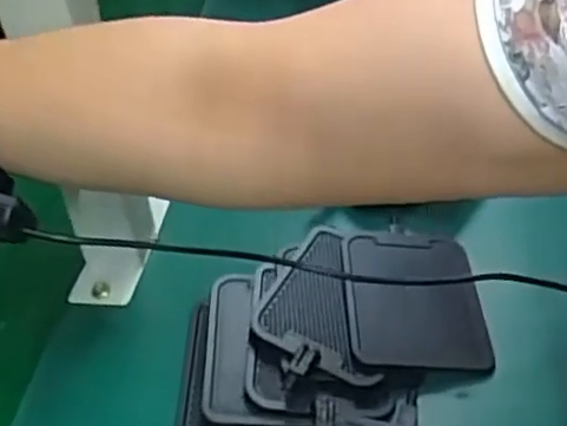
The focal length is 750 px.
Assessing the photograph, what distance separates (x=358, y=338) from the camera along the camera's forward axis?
402mm

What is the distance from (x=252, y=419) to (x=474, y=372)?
12.1 cm

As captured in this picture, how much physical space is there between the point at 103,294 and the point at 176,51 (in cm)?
21.0

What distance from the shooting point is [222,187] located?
31.9 cm

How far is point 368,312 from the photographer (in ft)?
1.316

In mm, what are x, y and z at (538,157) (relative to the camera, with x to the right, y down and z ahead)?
(90, -20, 258)

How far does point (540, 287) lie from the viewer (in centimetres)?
40.6

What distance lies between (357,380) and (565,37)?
23.2 centimetres

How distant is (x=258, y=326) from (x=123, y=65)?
0.163 m

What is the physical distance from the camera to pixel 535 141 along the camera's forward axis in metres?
0.254

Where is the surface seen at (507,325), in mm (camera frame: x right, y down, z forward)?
(123, 61, 409)

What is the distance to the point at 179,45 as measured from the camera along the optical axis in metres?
0.315

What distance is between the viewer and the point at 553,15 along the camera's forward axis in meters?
0.222

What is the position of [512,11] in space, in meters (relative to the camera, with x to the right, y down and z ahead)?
(0.073, -0.064, 0.231)

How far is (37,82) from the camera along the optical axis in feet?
1.131

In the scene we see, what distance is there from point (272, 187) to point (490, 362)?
18.0cm

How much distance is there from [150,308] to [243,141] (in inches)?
8.22

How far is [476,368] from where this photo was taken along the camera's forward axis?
1.337 feet
